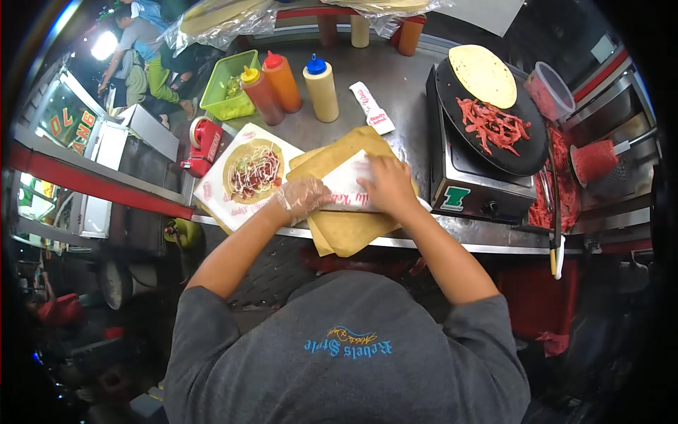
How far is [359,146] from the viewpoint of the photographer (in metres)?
0.512

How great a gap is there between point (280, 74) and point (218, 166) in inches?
11.80

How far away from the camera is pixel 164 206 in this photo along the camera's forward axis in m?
0.498

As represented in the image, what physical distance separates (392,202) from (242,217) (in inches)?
14.33

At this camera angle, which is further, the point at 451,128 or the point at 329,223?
the point at 329,223

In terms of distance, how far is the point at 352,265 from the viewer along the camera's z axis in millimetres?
921

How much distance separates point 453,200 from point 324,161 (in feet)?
1.015

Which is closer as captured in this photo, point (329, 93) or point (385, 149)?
point (329, 93)

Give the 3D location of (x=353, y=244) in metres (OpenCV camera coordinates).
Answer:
(0.036, 0.066, 0.481)

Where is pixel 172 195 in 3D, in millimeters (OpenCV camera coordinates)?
(-475, -54, 493)

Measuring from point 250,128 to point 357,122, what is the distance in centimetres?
29.6

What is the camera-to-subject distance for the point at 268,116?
0.501 metres

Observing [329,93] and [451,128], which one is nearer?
[451,128]

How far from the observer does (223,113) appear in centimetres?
54.7

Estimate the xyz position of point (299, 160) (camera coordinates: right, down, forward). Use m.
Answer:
(-0.091, -0.130, 0.508)

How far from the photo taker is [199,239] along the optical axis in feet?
4.974

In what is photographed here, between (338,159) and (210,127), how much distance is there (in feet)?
1.232

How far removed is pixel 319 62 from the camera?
34.6 cm

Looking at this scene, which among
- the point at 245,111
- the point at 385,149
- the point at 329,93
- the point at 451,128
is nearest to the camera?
the point at 451,128

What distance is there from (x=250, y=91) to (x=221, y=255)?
348 mm

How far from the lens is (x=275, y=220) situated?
16.59 inches

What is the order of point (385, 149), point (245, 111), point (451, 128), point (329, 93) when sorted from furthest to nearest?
1. point (245, 111)
2. point (385, 149)
3. point (329, 93)
4. point (451, 128)

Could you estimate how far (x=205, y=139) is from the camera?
1.595 feet
